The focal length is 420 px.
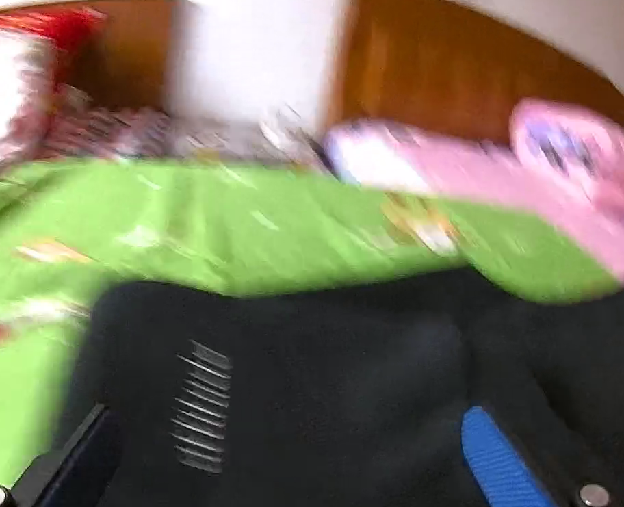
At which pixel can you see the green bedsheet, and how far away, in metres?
(89, 239), 0.341 metres

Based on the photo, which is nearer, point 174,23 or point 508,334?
point 508,334

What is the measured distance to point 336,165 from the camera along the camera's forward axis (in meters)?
1.421

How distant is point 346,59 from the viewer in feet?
4.834

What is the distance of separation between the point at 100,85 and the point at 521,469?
1.685m

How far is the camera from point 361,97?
59.62 inches

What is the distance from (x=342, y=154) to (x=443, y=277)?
3.691ft

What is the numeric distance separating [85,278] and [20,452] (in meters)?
0.156

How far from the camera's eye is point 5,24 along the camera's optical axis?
101.9cm

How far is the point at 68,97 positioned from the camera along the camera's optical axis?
121.5 cm

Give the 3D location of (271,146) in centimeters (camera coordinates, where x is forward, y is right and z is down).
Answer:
(138.3, -13.1, -35.8)

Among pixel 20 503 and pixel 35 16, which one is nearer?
pixel 20 503

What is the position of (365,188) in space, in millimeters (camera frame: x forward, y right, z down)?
(583, 75, -91)

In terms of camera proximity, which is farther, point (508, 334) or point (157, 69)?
point (157, 69)

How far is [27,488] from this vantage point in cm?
6.2

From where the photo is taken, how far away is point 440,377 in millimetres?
198

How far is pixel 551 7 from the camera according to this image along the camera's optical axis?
1.570 m

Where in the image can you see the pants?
(365, 458)

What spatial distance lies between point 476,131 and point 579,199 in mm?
529
